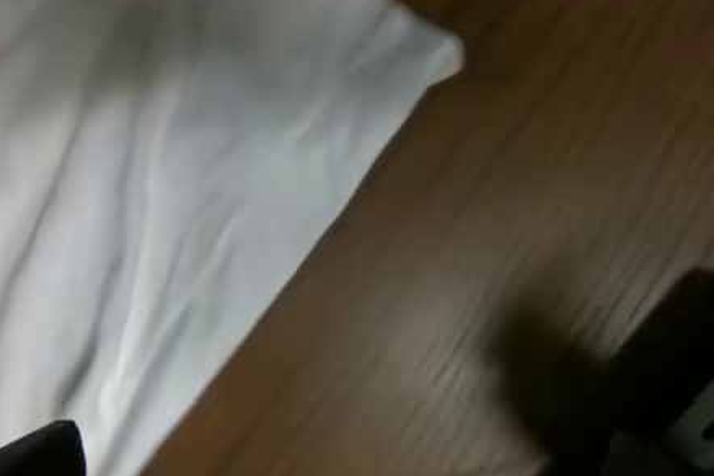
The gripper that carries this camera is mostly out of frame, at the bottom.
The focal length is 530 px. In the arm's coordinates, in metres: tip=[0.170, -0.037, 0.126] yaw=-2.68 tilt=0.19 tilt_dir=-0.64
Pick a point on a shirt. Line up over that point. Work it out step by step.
Shirt: at (72, 196)
Spot straight below the gripper: (374, 274)
Offset right in the image ~ -0.132 m
Offset up in the image ~ 0.031 m
Image right, in the arm's axes = (cos(yaw), sin(yaw)) = (cos(-2.68), sin(-2.68)) = (-0.895, -0.445)
Image up, in the arm's axes = (-sin(yaw), cos(yaw)) = (0.445, -0.895)
Move = offset right * image right + offset up * image up = -0.132 * (-0.895, -0.445) + 0.031 * (0.445, -0.895) = (0.132, 0.031) m
Target = tip + move = (0.170, -0.037) + (0.132, 0.031) = (0.302, -0.006) m
Distance to move = sqrt(0.132**2 + 0.031**2) = 0.136 m
Lined up already (within 0.02 m)? 0.136 >= 0.02, so no
